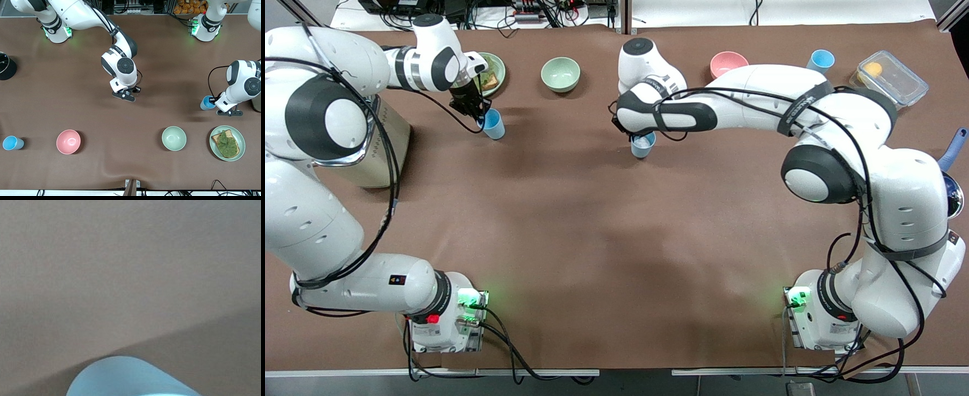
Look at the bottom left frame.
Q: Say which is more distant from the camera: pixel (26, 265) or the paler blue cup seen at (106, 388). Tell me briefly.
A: Pixel (26, 265) is the farther one.
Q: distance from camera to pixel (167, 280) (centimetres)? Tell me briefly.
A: Maybe 20.3 centimeters.
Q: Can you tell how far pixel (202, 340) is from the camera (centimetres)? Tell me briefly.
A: 21.0 centimeters, roughly.
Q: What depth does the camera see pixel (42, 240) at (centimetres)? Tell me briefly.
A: Approximately 19.0 centimeters.
